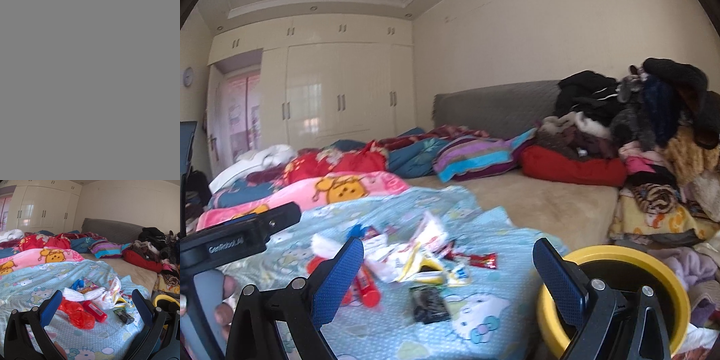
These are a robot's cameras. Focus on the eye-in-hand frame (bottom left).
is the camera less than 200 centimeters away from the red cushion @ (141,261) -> yes
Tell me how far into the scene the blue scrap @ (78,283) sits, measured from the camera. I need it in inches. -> Measured from the camera, the blue scrap @ (78,283) is 14.1 inches away.
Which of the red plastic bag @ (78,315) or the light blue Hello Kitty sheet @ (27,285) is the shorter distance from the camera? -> In this photo, of the red plastic bag @ (78,315) and the light blue Hello Kitty sheet @ (27,285), the one closer to the camera is the red plastic bag.
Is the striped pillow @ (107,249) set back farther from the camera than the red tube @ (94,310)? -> yes
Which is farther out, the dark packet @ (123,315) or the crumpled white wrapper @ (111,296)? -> Comparing how far the dark packet @ (123,315) and the crumpled white wrapper @ (111,296) are from the camera, the farther is the crumpled white wrapper.
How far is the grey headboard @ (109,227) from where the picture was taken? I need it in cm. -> The depth of the grey headboard @ (109,227) is 171.0 centimeters.
